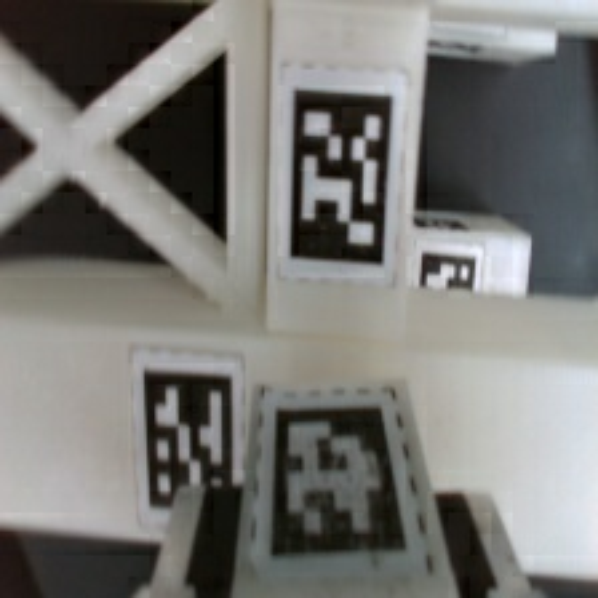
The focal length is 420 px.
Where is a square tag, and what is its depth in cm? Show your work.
Position in the image: (340, 182)
Endpoints: (282, 172), (399, 178)
Span in pixels = √((399 − 282)² + (178 − 172)²) = 117 px
Real span ≈ 2.6 cm
Distance = focal length × real span ÷ span in pixels = 420 × 2.6 ÷ 117 = 9.3 cm
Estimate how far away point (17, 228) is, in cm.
19.4
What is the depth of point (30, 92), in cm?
10.4
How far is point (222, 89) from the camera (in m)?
0.182
